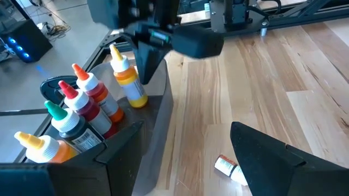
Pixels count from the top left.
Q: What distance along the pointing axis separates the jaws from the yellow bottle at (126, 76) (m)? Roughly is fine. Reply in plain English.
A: Only counting the approach direction, the yellow bottle at (126, 76) is forward of the fingertip plane by 0.17 m.
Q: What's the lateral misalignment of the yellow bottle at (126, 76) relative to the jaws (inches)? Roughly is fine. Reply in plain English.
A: The lateral move that lines the hand up with the yellow bottle at (126, 76) is 3 in left.
